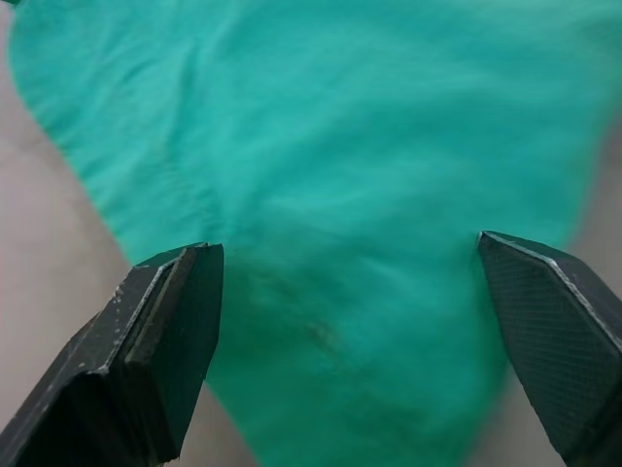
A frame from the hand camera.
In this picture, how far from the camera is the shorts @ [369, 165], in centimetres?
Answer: 10.2
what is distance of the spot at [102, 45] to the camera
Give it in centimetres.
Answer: 14.3
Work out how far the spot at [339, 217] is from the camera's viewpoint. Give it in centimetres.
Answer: 9.8
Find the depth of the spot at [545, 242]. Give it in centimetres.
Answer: 9.6
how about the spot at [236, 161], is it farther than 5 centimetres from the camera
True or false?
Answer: True.
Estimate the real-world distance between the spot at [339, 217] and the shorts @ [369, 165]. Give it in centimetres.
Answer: 1.6
